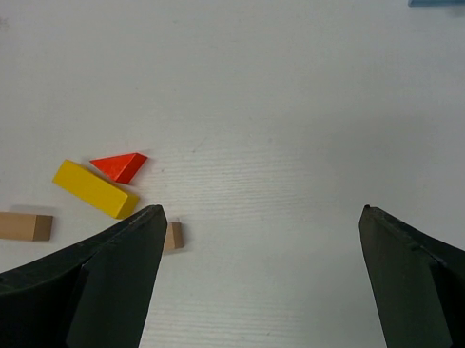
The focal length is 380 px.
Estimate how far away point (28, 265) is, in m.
0.086
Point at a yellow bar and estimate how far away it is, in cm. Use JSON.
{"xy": [74, 178], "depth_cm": 34.6}
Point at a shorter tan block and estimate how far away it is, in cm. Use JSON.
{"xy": [9, 225], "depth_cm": 34.6}
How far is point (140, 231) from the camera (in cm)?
12.1
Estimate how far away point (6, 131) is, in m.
0.388
